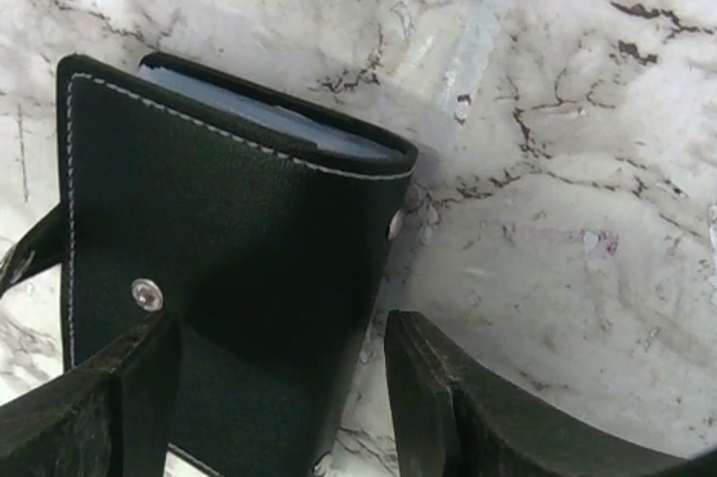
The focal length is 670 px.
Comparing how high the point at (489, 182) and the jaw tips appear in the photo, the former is higher.
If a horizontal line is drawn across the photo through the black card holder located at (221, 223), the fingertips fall below it.
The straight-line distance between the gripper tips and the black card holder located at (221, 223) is 28 millimeters.
